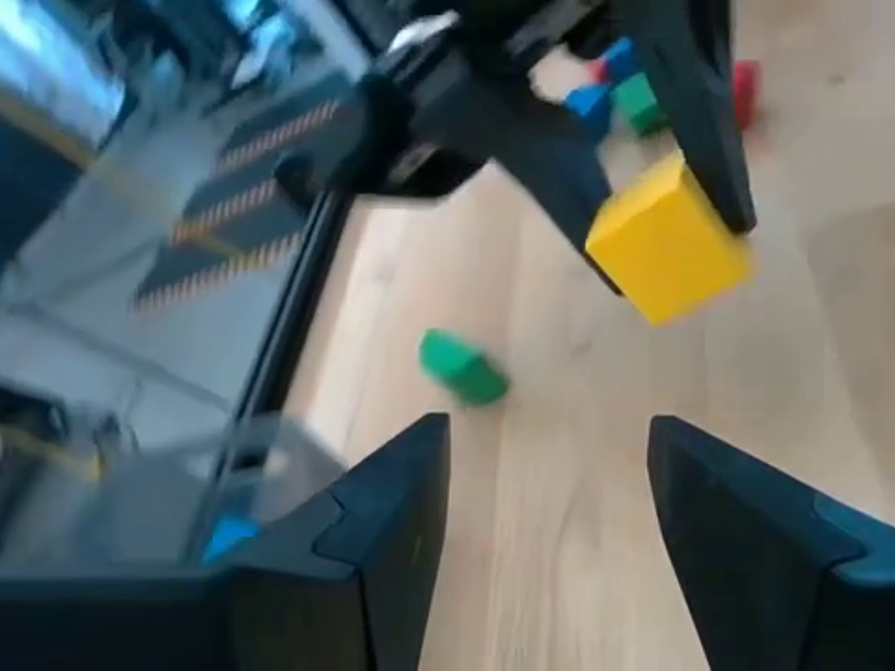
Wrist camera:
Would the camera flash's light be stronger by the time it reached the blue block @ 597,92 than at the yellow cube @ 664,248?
no

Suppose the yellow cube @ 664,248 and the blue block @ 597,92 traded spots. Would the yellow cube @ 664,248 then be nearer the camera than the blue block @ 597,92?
no

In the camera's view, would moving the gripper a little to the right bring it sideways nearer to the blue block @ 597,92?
yes

